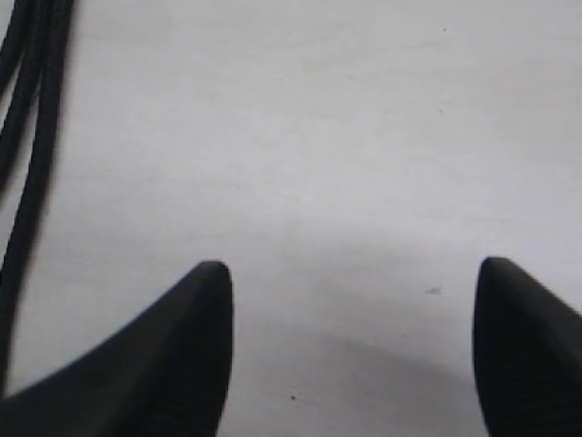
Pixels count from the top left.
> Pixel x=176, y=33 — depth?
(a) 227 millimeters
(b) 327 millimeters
a
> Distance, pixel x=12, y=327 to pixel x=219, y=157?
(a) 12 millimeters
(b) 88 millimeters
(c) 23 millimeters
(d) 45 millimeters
b
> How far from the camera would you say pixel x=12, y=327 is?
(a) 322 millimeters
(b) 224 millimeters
b
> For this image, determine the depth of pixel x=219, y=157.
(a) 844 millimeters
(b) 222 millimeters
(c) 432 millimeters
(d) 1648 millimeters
b
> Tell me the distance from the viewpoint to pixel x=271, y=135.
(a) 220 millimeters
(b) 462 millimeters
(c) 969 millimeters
a
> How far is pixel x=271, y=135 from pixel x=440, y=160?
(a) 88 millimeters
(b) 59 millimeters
b
